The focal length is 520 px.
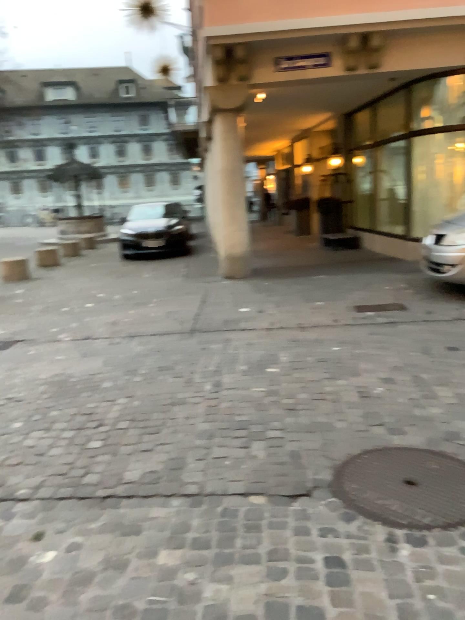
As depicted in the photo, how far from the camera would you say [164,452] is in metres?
2.86

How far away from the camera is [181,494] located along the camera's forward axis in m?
2.46

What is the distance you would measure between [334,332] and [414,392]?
61.0 inches

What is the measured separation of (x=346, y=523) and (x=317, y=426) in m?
0.90

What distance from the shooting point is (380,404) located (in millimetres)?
3262

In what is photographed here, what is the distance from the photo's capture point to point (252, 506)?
7.64ft

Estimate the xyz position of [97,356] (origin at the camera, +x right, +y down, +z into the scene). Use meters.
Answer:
(-1.20, 0.47, 4.62)

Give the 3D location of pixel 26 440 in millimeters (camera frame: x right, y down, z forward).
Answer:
(-1235, 830, 3123)

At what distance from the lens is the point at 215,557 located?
6.56 ft

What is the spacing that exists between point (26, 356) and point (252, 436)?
2.68m

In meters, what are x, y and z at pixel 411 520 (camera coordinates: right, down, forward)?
(0.75, 0.91, 2.16)

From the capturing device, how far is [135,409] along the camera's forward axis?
345 centimetres

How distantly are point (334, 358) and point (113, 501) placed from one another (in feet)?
7.38

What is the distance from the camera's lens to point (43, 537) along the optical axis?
2205mm

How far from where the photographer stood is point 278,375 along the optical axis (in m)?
3.87

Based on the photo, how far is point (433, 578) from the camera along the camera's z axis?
1834mm

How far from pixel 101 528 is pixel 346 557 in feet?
3.39

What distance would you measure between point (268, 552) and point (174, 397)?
5.63 feet
